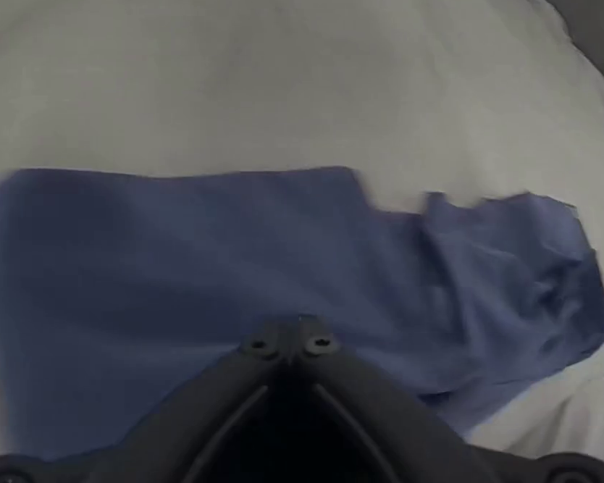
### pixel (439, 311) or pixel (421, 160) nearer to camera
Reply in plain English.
Pixel (439, 311), it seems.

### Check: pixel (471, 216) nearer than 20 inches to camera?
Yes

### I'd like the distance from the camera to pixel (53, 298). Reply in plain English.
Its depth is about 6.2 inches.

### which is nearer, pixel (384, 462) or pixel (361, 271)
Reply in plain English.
Pretty sure it's pixel (384, 462).

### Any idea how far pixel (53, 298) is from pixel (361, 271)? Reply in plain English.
Best guess: 6.3 inches.

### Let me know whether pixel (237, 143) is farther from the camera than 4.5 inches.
Yes

